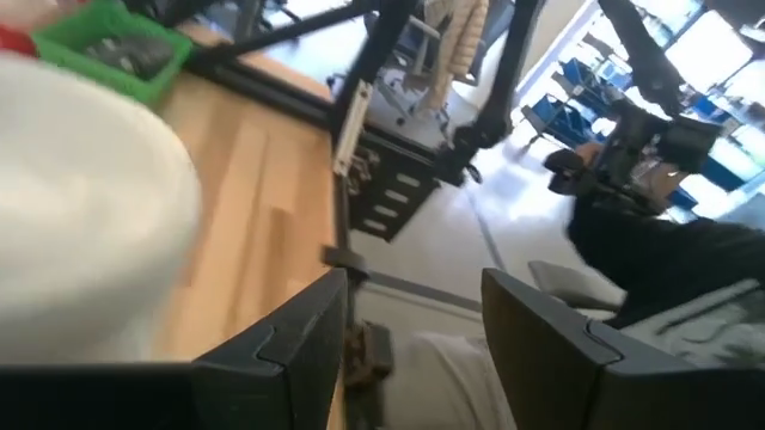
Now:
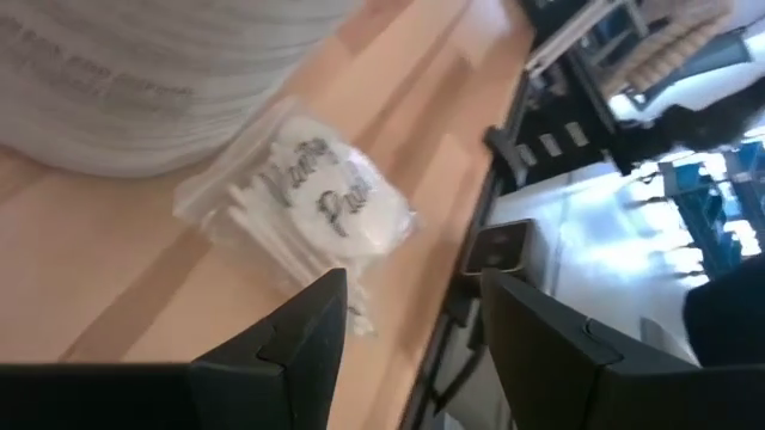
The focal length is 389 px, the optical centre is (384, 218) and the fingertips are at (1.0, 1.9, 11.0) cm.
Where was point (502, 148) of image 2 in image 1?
[342, 260]
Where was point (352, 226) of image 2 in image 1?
out of view
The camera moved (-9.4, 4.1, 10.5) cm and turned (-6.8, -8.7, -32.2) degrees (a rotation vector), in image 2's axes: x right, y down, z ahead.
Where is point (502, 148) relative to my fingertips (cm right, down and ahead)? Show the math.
Match in image 1: (342, 260)
Lens distortion: small
Without the rotation = (342, 260) rotated by (6.8, 8.7, 32.2) degrees = (395, 203)
Shift in x = 395 - 502 = -107 px
Pixels from centre = 395 - 384 = 11 px
Depth = (focal length * move right - pixels from centre * move ahead) / shift = (389 * (-9.4) - 11 * 10.5) / (-107) = (-3656.6 - 115.5) / (-107) = -3772.1 / (-107) = 35.3 cm
Right of the camera = (x - centre x) * depth / focal length = (502 - 384) * 35.3 / 389 = 10.7 cm
Down from the camera = (y - centre y) * depth / focal length = (148 - 218) * 35.3 / 389 = -6.4 cm
Offset = (right, down, depth) - fingertips = (10.7, -6.4, 35.3) - (1.0, 1.9, 11.0) = (9.7, -8.3, 24.3) cm
If I closed now, would that point be between the fingertips? no
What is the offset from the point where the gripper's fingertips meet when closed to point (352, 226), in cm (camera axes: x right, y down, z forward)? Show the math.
Match in image 1: out of view, so can't triangulate
Depth by eye ≈ 16.8 cm
Right of the camera = (x - centre x) * depth / focal length = (352 - 384) * 16.8 / 389 = -1.4 cm
Down from the camera = (y - centre y) * depth / focal length = (226 - 218) * 16.8 / 389 = 0.3 cm
Offset = (right, down, depth) - fingertips = (-1.4, 0.3, 16.8) - (1.0, 1.9, 11.0) = (-2.4, -1.6, 5.8) cm
If I closed now, would that point be between the fingertips? no
